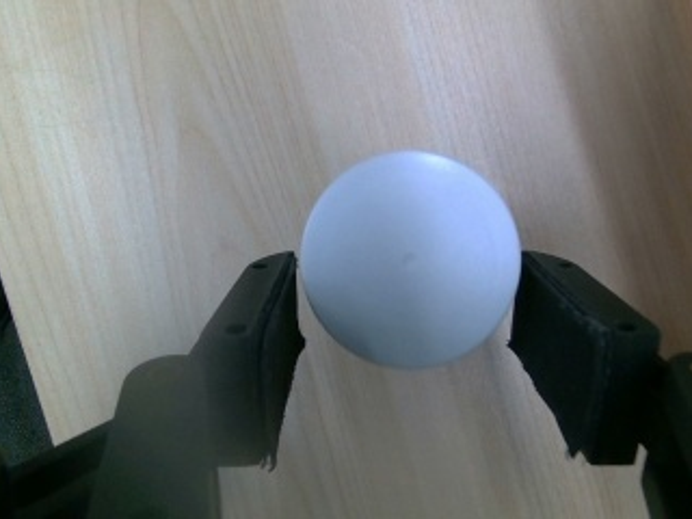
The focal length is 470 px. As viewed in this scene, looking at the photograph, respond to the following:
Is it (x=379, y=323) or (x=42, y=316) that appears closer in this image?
(x=379, y=323)

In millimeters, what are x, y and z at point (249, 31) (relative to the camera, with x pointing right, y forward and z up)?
(-28, 140, 68)

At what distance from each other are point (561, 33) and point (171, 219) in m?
0.126

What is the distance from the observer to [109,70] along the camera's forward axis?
0.144 meters

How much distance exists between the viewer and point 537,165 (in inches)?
5.26

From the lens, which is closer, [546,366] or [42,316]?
[546,366]

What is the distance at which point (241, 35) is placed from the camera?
140mm

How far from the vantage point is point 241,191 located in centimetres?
14.3

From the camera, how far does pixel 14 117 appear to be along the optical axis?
0.483 ft

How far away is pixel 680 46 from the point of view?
0.127 metres

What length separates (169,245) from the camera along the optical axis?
146mm

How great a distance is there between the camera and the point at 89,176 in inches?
5.78

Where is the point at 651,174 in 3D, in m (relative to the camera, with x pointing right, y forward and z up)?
(0.088, 0.130, 0.024)

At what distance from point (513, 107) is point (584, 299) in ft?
0.250

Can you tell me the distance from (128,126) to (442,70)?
0.313 feet

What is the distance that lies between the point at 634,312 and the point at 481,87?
0.279ft
